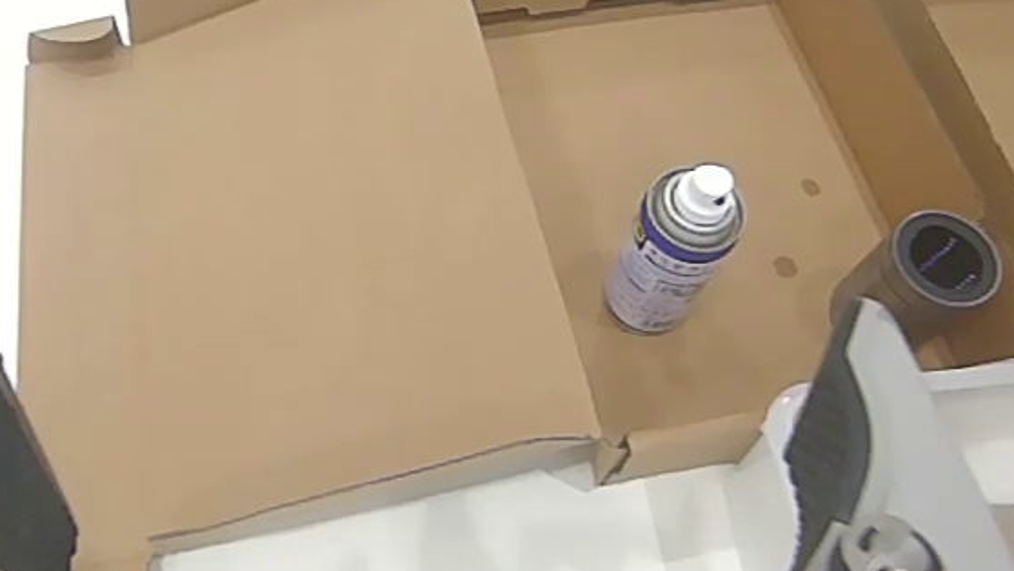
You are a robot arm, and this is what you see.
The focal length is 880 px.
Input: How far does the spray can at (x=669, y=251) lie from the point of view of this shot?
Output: 38.3cm
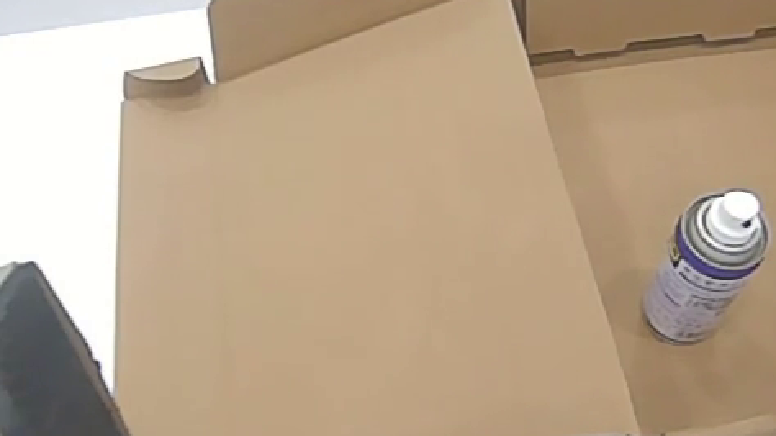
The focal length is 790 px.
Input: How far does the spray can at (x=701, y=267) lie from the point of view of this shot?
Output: 38.2cm
